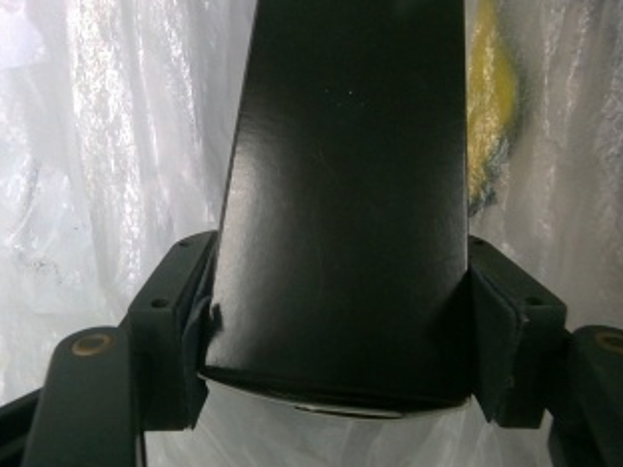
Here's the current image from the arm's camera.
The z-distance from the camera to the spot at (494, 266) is 83 mm.
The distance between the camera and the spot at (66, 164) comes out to 144 mm.
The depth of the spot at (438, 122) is 90 mm.
